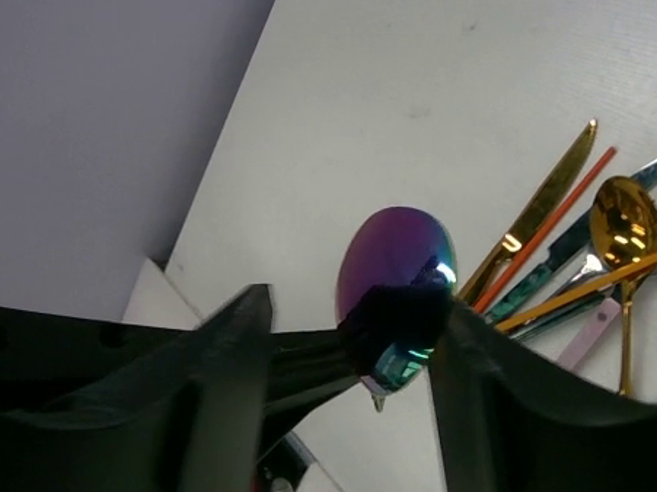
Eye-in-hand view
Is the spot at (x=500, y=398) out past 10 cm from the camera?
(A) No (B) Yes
A

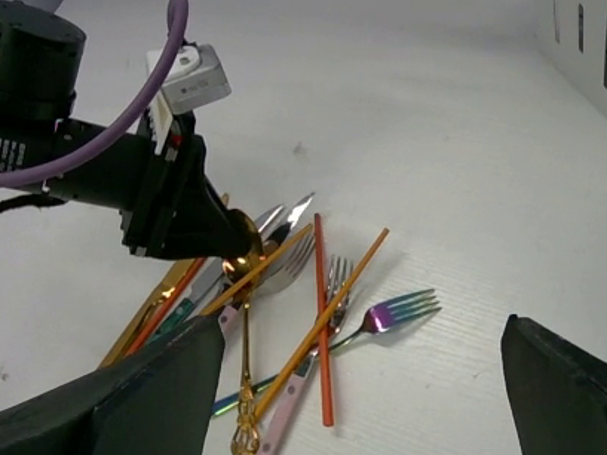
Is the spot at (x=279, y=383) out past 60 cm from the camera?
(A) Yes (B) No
B

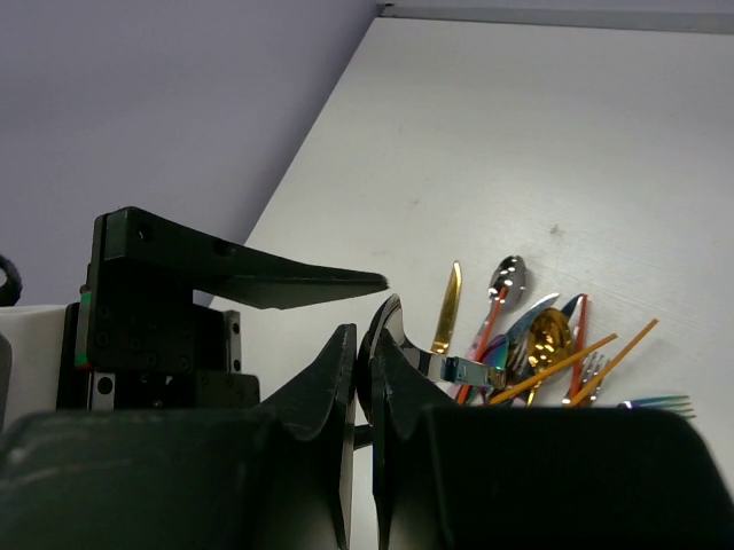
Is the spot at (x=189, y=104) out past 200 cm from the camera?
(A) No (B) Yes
A

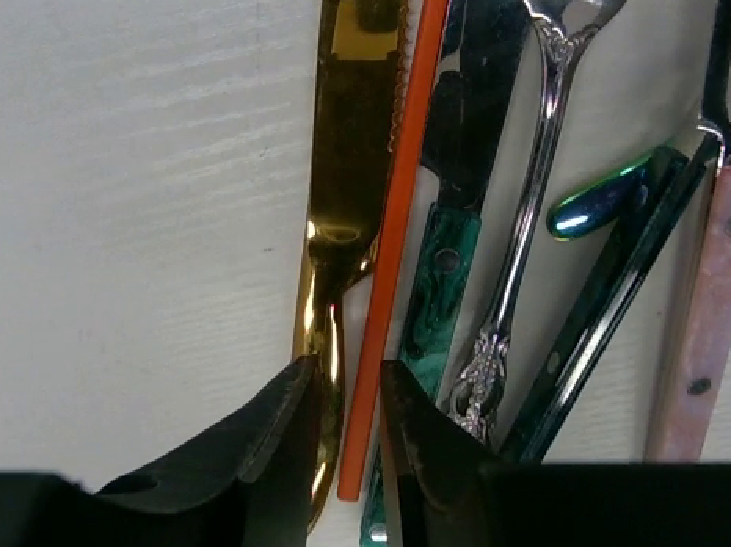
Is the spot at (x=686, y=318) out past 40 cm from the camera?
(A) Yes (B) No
B

